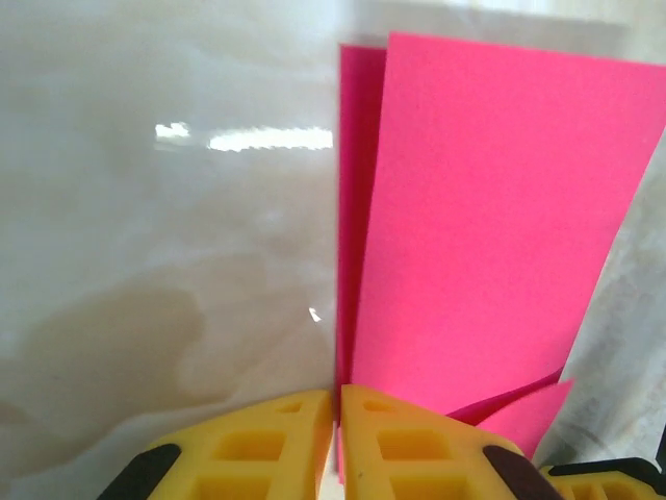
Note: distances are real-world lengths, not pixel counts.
The segment joining the spot at (505, 61) and the spot at (530, 198) has a length of 3.7cm.
From the lens, the spot at (350, 268) is about 8.4cm away.
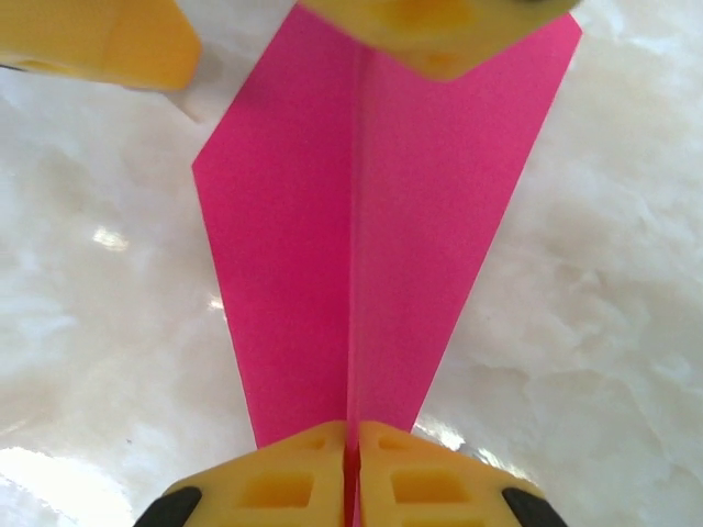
The segment joining the spot at (494, 143) and the spot at (503, 486) has a length of 11.6cm.
From the lens, the spot at (32, 282) is about 12.7cm away.
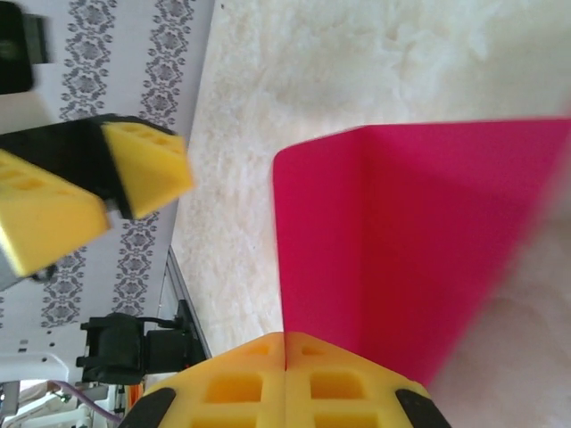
The segment joining the spot at (463, 282) and the spot at (426, 319) has a length of 2.8cm.
From the lens, the spot at (468, 254) is about 16.1cm away.
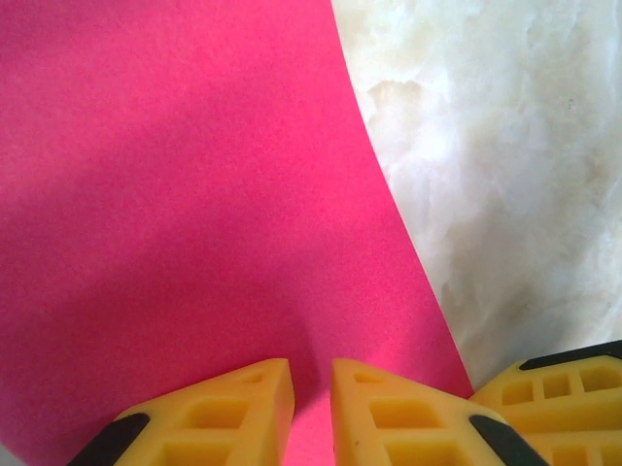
The segment joining the spot at (185, 169) and the spot at (614, 213) has a length of 19.7cm.
From the lens, the spot at (542, 331) is about 15.7cm away.
